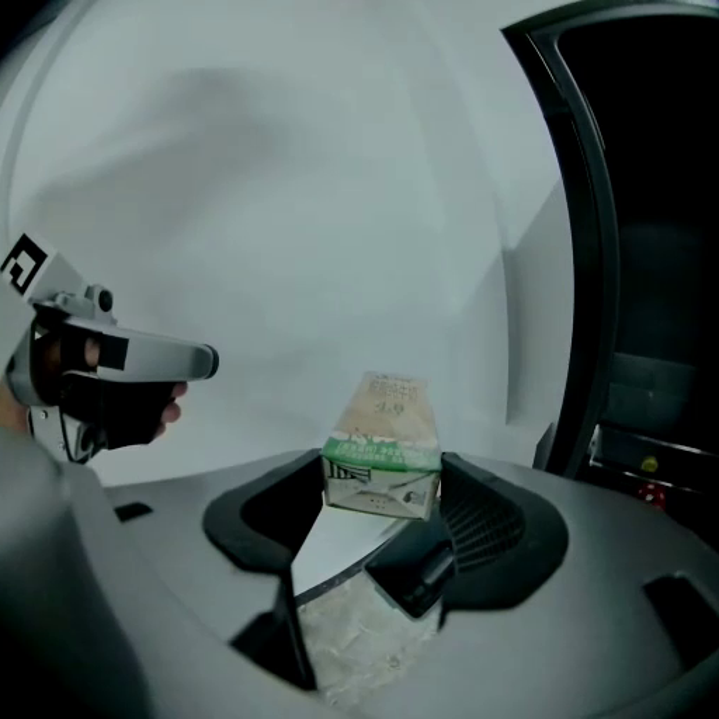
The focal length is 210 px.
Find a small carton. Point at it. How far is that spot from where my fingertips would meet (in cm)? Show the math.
Where the fingertips would meet: at (372, 452), depth ≈ 10.7 cm
Small carton: at (382, 452), depth ≈ 8.3 cm
Forward = object depth - fingertip depth = 8.3 - 10.7 = -2.4 cm
Right of the fingertips ≈ 0.6 cm
Down from the fingertips ≈ -1.1 cm
Total distance = sqrt(forward^2 + right^2 + down^2) = sqrt((-2.4)^2 + 0.6^2 + (-1.1)^2) = 2.7 cm
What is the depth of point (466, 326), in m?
0.541
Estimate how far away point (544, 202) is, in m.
0.333
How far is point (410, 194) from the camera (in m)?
0.432
